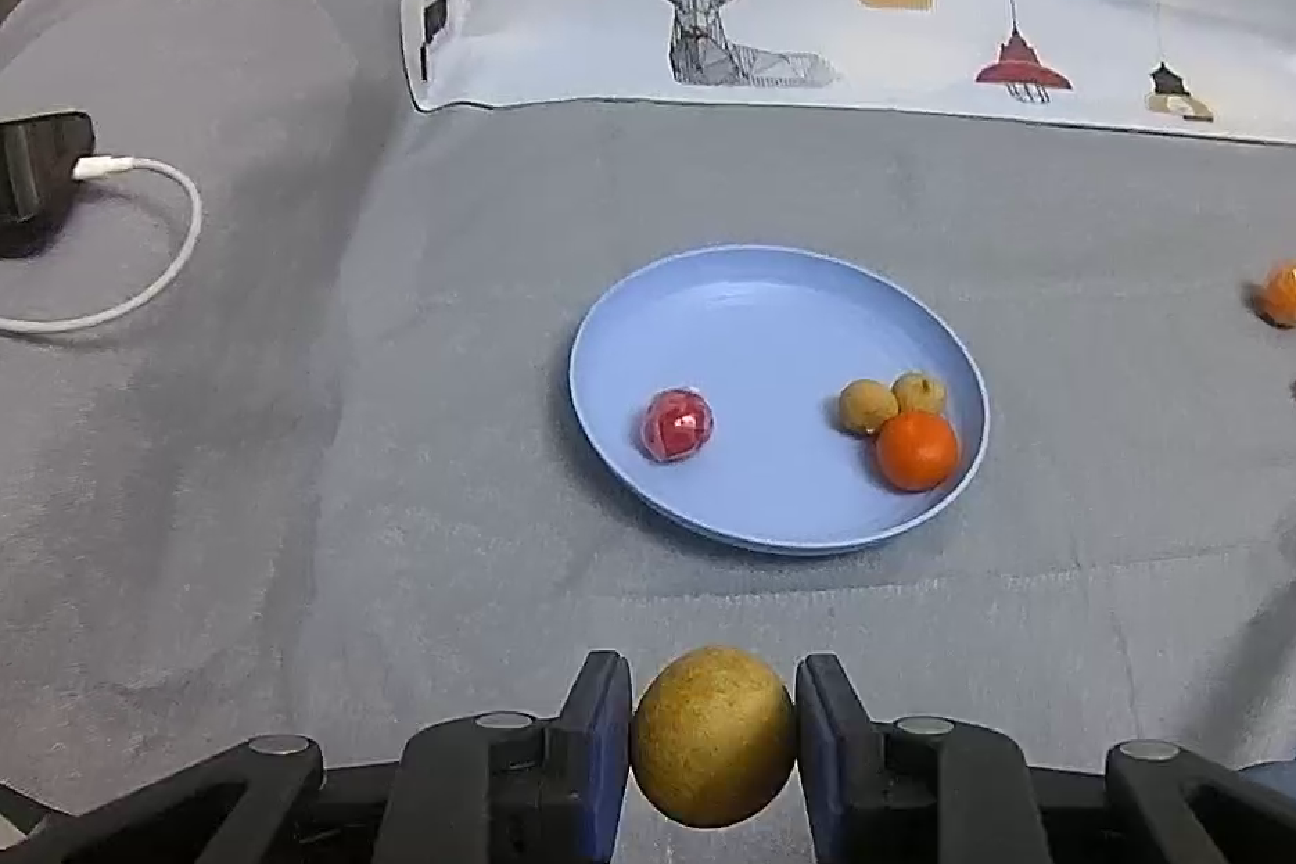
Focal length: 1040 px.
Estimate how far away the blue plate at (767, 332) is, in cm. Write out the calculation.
True span ≈ 20.4 cm
Opposite edges: (569, 370), (986, 430)
Span in pixels = sqrt((986 - 569)^2 + (430 - 370)^2) = 421 px
Depth = focal length * true span / span in pixels = 1040 * 20.4 / 421 = 50.4 cm
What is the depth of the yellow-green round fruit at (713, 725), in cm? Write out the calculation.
True span ≈ 2.4 cm
Opposite edges: (713, 646), (713, 827)
Span in pixels = 827 - 646 = 181 px
Depth = focal length * true span / span in pixels = 1040 * 2.4 / 181 = 13.8 cm
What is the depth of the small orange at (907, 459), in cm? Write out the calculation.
True span ≈ 3.9 cm
Opposite edges: (887, 480), (946, 421)
Span in pixels = sqrt((946 - 887)^2 + (480 - 421)^2) = 83 px
Depth = focal length * true span / span in pixels = 1040 * 3.9 / 83 = 48.9 cm
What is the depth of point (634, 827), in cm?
36.8
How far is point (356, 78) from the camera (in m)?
0.523
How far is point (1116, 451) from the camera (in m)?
0.513
